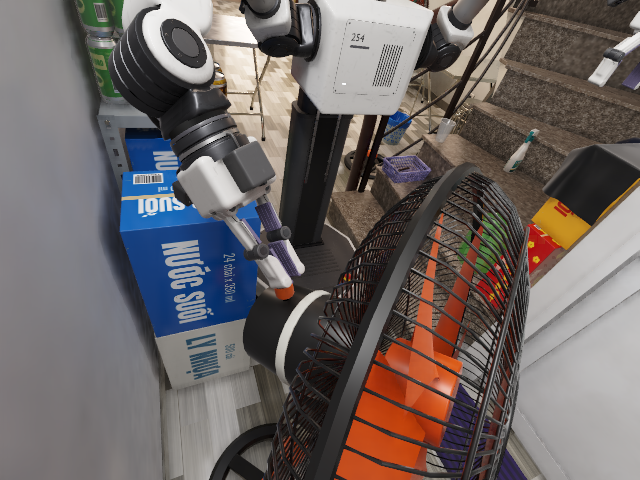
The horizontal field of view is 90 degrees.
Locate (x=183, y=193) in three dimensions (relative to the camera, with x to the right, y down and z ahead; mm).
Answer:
(-153, -52, 360)

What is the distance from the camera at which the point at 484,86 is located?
3590mm

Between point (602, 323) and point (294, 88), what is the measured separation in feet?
11.896

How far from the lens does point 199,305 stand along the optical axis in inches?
36.81

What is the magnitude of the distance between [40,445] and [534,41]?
8.663 feet

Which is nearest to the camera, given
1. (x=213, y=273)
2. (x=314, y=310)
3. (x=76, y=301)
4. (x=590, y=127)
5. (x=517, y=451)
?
(x=314, y=310)

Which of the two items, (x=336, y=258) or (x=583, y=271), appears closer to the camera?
(x=583, y=271)

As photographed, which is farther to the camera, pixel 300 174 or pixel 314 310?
pixel 300 174

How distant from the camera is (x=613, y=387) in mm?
1027

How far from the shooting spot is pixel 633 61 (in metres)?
1.872

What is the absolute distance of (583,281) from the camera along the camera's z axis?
1.026 m

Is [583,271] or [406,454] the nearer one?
[406,454]

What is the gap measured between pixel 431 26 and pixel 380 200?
1.287 m

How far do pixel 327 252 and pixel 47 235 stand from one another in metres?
1.238

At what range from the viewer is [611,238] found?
3.109 ft

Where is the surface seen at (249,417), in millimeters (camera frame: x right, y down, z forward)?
(-274, 689, 1243)

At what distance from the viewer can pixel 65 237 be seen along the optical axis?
0.485 metres

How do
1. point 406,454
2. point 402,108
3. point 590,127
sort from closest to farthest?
1. point 406,454
2. point 590,127
3. point 402,108

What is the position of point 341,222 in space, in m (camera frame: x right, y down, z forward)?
(0.138, -0.112, 2.048)

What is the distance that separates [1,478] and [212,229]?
52.9 centimetres

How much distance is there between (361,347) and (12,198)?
42.3 cm

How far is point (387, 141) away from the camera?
3146 millimetres

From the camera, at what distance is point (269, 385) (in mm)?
1341
